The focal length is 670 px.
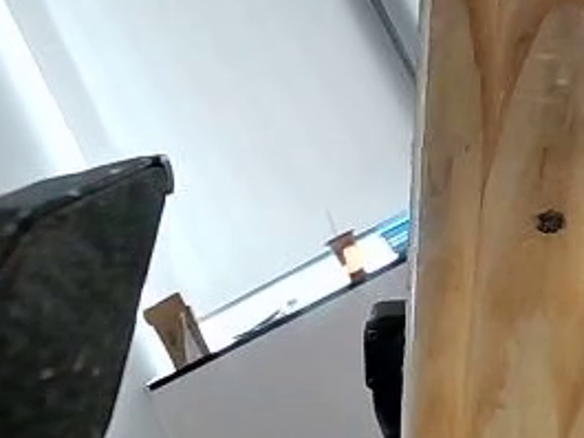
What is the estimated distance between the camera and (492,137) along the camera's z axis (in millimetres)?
101

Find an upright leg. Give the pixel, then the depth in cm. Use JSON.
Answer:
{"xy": [560, 45], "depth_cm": 9.5}

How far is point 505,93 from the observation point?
0.320 feet

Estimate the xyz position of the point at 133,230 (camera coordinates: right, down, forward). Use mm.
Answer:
(-21, 1, 94)

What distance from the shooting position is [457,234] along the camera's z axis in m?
0.109

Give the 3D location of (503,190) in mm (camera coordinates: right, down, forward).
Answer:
(34, -5, 104)

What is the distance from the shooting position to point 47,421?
0.078 meters

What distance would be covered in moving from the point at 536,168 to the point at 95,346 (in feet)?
0.221

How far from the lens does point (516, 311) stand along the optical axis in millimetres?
113

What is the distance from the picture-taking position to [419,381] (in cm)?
12.4

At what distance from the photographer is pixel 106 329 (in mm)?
88

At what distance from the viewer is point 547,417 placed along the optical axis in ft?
0.402
